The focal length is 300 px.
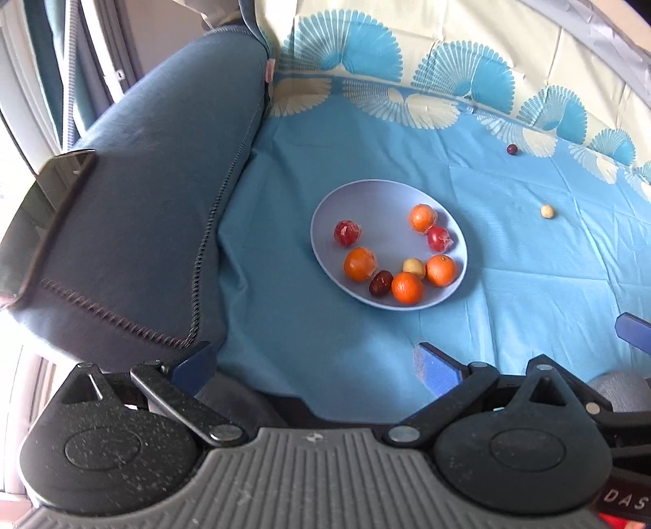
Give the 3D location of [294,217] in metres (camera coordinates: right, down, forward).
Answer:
(-0.029, -0.072, 0.394)

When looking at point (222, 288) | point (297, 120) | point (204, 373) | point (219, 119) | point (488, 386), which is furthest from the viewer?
point (297, 120)

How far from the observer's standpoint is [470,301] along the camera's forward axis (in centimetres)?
33.7

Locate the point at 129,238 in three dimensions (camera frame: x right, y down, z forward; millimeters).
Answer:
(-153, -27, 212)

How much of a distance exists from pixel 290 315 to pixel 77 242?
0.22 metres

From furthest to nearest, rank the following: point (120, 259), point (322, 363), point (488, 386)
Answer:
point (322, 363) > point (120, 259) > point (488, 386)

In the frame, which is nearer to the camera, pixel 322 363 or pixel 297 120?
pixel 322 363

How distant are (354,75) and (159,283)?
59.1 cm

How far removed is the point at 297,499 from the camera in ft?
0.14

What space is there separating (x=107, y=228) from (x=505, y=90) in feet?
2.67

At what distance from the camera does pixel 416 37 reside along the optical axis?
477mm

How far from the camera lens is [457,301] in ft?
1.11

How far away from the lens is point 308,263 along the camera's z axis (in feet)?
1.16

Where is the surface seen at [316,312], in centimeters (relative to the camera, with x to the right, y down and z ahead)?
(-0.1, 4.3, 32.2)

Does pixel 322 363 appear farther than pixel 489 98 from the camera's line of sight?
No

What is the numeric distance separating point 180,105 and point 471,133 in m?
0.56

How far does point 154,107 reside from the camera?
0.910ft

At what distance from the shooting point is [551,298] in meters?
0.34

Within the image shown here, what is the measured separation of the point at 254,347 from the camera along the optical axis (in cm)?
27.4

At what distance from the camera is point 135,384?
8.0 centimetres

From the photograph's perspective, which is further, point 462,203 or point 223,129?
point 462,203

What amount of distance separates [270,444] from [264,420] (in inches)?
8.09

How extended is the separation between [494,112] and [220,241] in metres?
0.69
